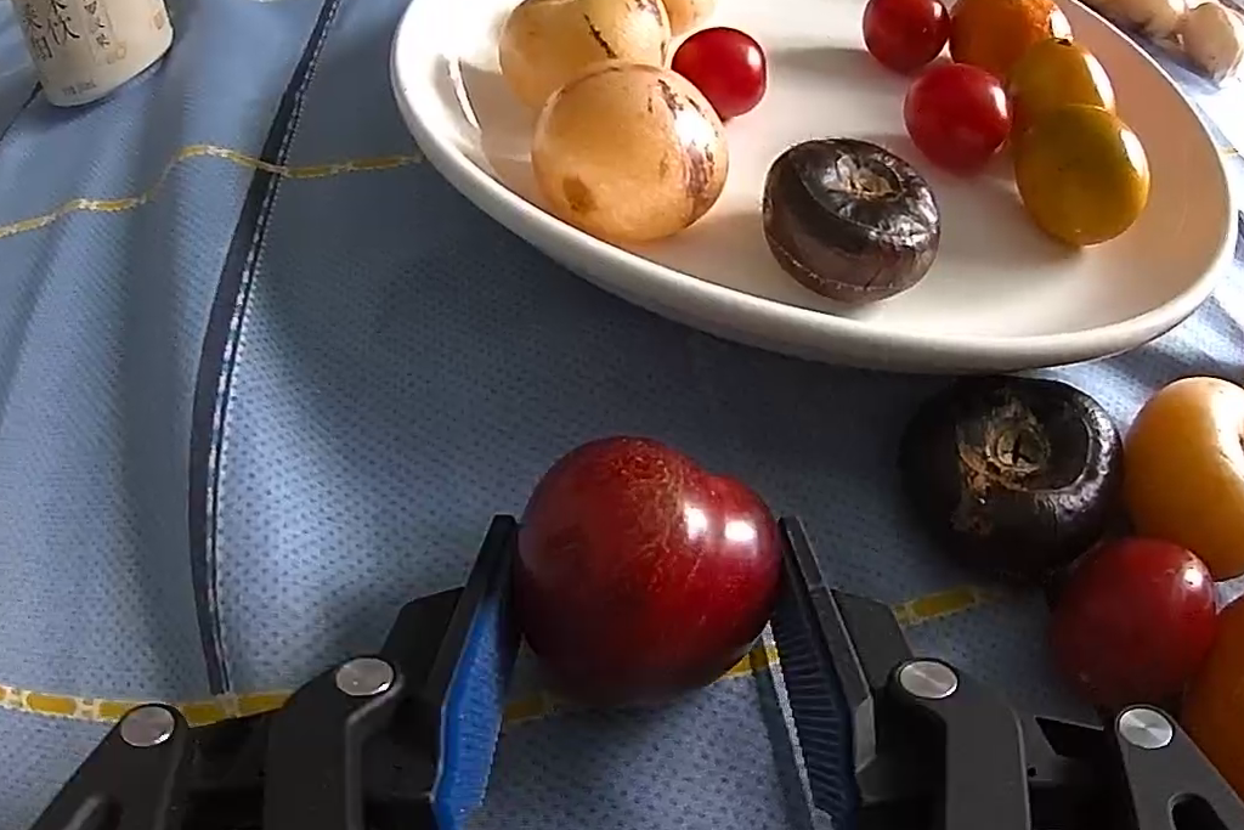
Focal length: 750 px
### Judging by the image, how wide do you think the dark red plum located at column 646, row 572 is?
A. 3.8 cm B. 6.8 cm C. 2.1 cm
A

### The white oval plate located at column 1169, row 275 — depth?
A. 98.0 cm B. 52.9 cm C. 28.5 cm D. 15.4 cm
D

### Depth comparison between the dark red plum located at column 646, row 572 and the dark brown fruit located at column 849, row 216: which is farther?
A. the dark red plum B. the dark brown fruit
B

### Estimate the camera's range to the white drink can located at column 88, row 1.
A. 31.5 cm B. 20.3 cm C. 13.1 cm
B

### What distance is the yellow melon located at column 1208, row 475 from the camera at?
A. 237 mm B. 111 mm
B

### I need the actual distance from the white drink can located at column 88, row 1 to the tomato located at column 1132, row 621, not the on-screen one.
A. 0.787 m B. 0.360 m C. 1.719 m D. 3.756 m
B

